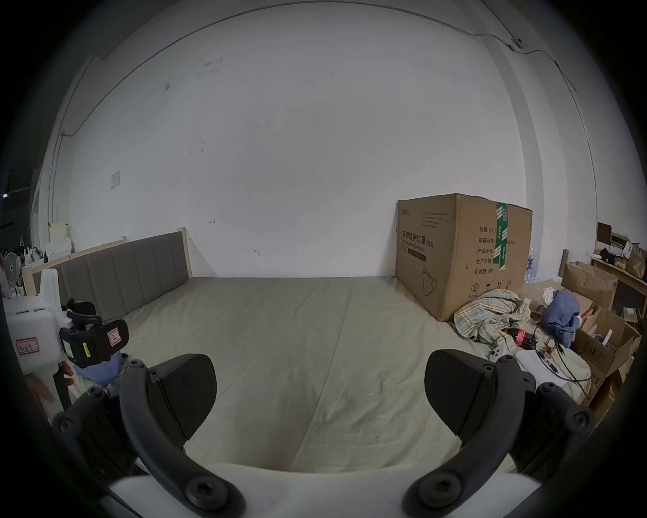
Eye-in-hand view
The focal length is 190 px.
### Camera-to-point at x=226, y=190 range?
It's about 44.3 inches away.

### Ranking the point at x=266, y=268 and the point at x=351, y=137 by distance from the camera, which comes out farther?
Farther: the point at x=266, y=268

### Tell me which of the point at x=298, y=392 and the point at x=284, y=143 sits nearer to the lens.
The point at x=298, y=392, by the look of it.

### Is the point at x=178, y=149 at less than 80 inches from the camera?
Yes.

### Is the point at x=312, y=304 less than 70 inches away from where the picture was taken?
Yes.

### The point at x=266, y=268 and the point at x=226, y=190: distance?
About 23.6 inches, straight-line.

